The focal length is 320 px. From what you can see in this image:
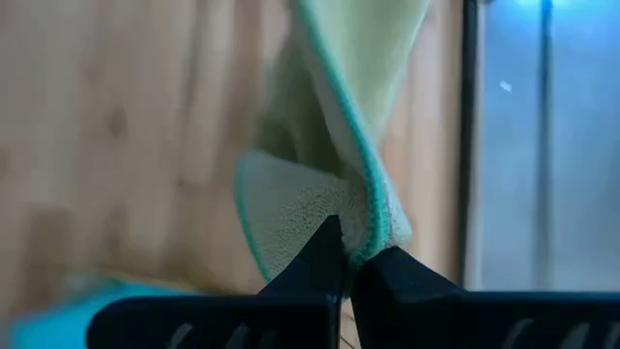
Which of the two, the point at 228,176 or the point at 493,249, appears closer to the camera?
the point at 228,176

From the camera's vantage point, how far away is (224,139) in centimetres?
39.3

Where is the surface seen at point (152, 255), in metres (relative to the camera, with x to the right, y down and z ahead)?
(-0.184, 0.092, 0.360)

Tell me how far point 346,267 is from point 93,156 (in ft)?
1.213

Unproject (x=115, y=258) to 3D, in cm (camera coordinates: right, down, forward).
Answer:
(-22.0, 9.2, 34.9)

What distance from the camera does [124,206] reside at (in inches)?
13.98

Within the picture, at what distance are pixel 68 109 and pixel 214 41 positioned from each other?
0.184m

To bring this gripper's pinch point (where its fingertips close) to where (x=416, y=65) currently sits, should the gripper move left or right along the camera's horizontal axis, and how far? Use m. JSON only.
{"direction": "right", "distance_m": 0.150}

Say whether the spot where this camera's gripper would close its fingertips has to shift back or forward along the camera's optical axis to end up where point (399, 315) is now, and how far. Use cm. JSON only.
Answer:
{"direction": "back", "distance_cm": 5.5}

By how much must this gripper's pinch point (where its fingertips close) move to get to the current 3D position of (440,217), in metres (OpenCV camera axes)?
(0.184, 0.045, 0.369)

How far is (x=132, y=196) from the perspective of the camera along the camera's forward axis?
358 mm

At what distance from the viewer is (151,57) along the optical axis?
37.6cm

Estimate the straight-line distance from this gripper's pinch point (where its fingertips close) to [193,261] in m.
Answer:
0.315

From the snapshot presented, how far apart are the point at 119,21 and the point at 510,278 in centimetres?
66.6

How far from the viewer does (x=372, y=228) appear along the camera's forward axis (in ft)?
0.281

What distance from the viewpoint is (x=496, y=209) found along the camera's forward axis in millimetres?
510

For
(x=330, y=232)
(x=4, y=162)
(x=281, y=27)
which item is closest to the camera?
(x=330, y=232)

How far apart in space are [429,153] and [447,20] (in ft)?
0.743

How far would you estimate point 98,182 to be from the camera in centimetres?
34.9

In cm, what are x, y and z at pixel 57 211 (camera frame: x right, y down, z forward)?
(-27.6, 3.9, 33.6)

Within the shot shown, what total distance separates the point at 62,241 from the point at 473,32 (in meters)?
0.648

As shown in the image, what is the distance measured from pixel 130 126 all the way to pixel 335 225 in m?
0.354

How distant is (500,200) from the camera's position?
0.515 meters

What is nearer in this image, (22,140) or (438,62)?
(22,140)

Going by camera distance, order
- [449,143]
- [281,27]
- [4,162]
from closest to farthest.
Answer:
1. [4,162]
2. [281,27]
3. [449,143]

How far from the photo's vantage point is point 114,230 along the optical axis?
35.0 cm
